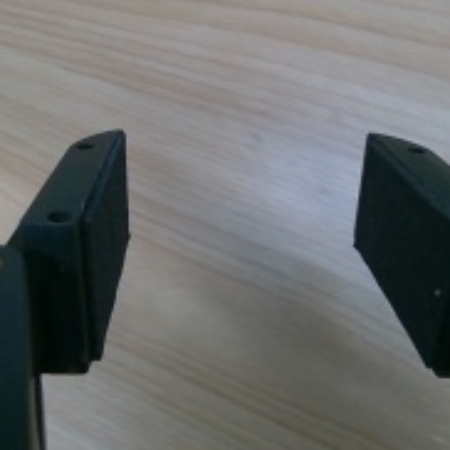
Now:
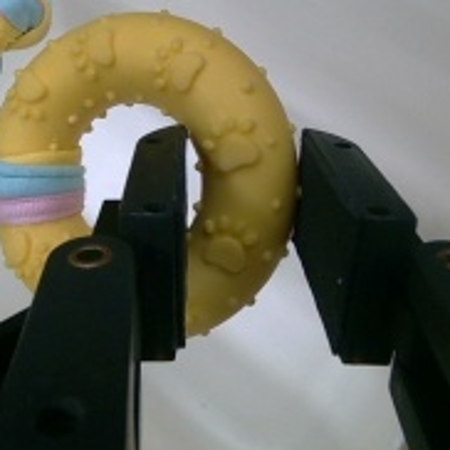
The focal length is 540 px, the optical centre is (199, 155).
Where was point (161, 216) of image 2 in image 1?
on the gripper
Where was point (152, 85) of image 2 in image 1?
moved
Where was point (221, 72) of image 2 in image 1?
moved
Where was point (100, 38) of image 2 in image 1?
moved
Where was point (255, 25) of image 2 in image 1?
out of view
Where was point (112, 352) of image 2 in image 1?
on the gripper
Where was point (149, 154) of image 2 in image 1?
on the gripper
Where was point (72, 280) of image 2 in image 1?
on the gripper
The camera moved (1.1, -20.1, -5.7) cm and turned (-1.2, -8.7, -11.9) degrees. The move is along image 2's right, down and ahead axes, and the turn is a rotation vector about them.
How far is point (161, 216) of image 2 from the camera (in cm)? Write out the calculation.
Match in image 1: it moves with the camera, so can't triangulate
Depth by eye ~ 7.6 cm
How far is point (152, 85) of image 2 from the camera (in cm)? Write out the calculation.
Match in image 1: it moved, so can't triangulate
Depth by eye ~ 10.2 cm
